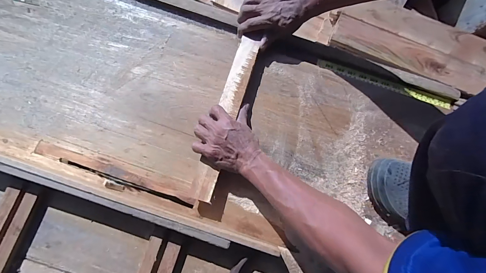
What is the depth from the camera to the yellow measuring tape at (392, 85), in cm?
53.9
